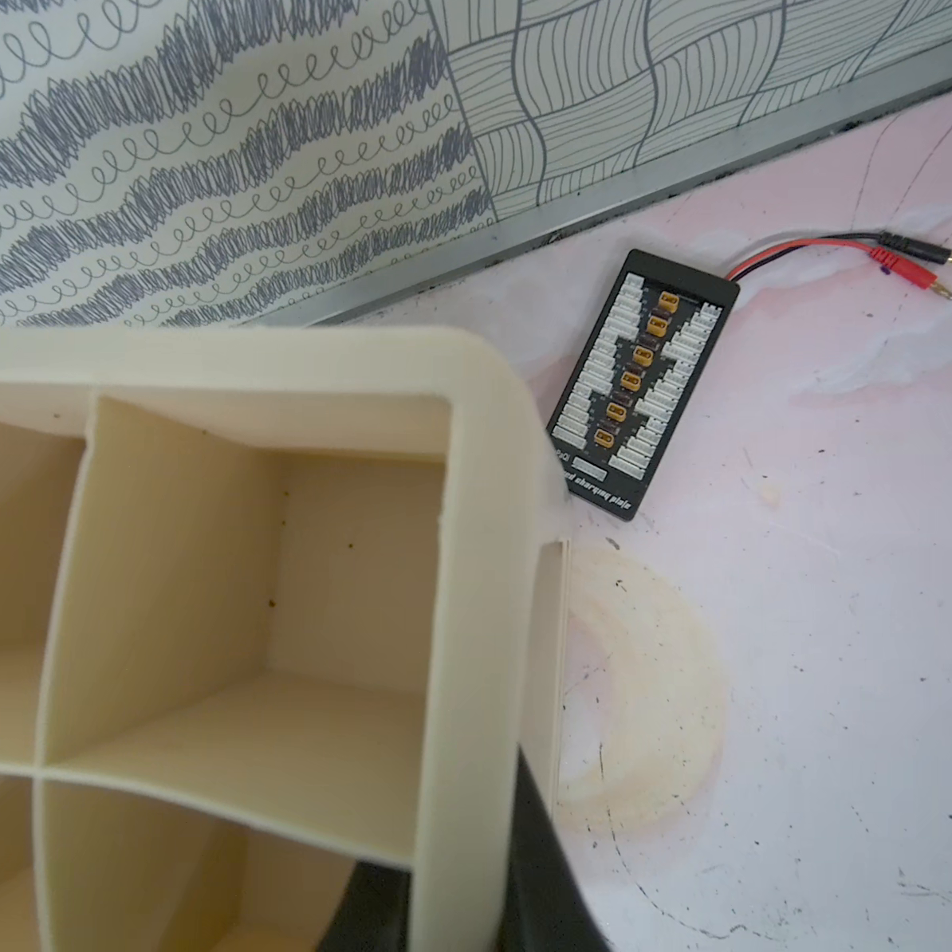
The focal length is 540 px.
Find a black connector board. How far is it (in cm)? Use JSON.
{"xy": [666, 308], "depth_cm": 31.9}
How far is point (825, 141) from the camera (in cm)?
32.4
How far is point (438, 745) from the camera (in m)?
0.06
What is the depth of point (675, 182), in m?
0.36
